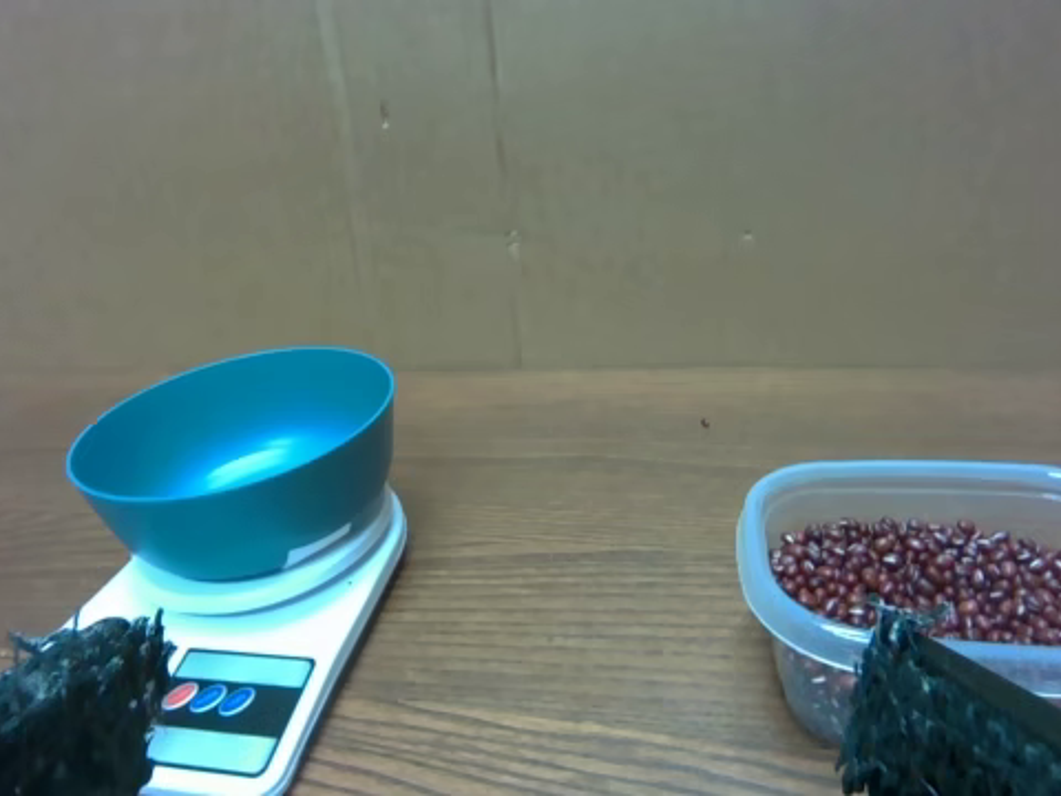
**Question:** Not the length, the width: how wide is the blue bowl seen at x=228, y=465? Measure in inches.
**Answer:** 5.5 in

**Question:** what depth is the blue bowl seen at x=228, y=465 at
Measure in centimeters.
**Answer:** 44.1 cm

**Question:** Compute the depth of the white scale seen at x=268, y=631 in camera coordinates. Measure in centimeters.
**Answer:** 34.1 cm

